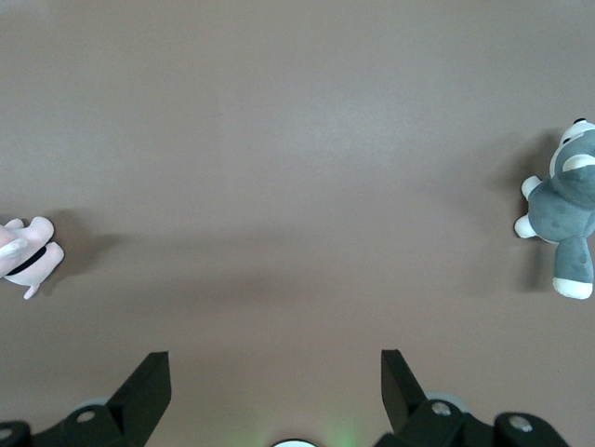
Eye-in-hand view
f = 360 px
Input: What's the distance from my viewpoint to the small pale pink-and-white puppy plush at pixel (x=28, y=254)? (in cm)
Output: ~58.2 cm
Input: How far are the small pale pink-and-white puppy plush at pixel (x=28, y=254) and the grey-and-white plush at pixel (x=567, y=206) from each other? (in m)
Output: ~0.868 m
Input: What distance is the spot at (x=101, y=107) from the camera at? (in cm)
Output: ~63.1 cm
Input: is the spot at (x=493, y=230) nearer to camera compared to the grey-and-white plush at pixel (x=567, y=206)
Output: no
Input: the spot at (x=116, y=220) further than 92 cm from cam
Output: no
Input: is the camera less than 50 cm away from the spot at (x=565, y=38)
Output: no
